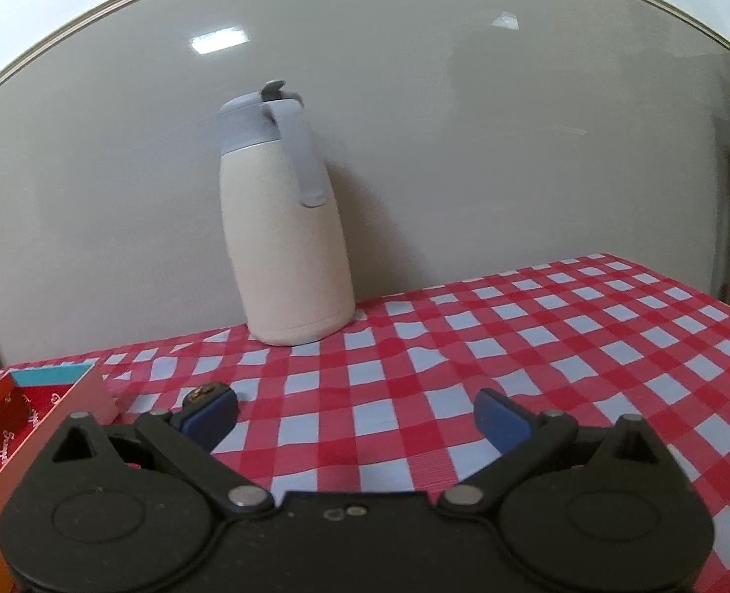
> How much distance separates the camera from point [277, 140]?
32 centimeters
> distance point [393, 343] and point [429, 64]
38 centimeters
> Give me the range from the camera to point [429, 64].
43 centimeters
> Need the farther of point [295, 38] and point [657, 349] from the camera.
Point [295, 38]
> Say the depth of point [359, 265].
50 centimeters
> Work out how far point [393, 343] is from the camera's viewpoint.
35 centimeters
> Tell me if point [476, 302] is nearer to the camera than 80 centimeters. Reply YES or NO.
YES
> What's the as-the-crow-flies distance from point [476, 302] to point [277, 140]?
28 centimeters
